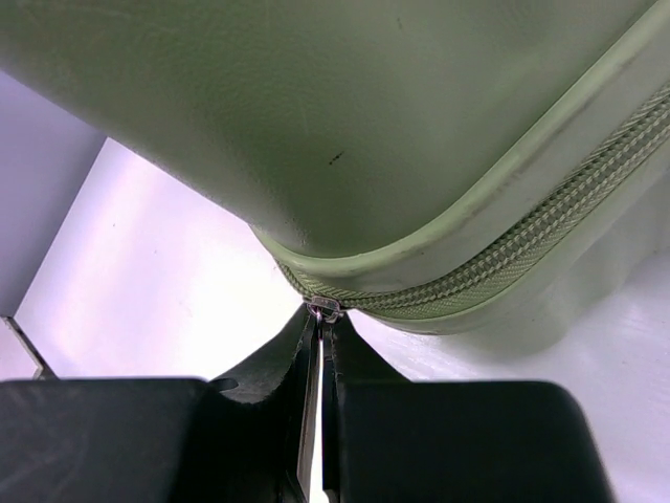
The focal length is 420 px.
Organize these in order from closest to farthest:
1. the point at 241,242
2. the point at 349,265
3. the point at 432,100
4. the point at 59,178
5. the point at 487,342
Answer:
the point at 432,100, the point at 349,265, the point at 487,342, the point at 241,242, the point at 59,178

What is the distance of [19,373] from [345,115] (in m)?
0.602

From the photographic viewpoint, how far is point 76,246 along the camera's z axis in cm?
53.2

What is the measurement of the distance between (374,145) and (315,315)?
0.063m

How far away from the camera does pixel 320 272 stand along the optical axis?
100 mm

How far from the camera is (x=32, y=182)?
0.564 metres

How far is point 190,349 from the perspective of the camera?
0.331 meters

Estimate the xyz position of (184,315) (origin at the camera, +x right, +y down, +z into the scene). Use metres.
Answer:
(-0.129, 0.052, 0.350)

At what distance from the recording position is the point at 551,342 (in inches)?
7.30

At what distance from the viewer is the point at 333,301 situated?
0.112 m

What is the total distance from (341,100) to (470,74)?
0.024m

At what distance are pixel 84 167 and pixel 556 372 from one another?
25.76 inches

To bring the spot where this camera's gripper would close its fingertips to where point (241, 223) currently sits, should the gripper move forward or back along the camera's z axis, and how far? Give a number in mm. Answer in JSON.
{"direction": "forward", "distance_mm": 199}

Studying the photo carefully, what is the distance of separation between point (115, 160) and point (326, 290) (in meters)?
0.555

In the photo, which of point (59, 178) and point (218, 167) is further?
point (59, 178)

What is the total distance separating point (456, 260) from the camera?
0.328 feet

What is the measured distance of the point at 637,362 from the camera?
6.56 inches

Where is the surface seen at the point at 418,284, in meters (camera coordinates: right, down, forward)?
(0.021, 0.008, 0.105)

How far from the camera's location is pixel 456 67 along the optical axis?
0.069 metres

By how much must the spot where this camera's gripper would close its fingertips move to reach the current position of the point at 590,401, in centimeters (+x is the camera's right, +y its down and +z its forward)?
(11.1, 4.2, 2.2)

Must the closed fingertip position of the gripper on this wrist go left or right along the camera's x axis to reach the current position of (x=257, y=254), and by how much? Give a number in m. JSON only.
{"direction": "left", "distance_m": 0.057}

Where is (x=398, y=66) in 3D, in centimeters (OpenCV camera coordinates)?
(1.0, -2.9, 6.4)

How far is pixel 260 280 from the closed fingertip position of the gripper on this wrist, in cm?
17.1

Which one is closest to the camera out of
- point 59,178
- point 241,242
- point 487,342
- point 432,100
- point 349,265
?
point 432,100

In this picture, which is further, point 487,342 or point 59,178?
point 59,178

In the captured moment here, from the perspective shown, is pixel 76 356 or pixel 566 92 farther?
pixel 76 356
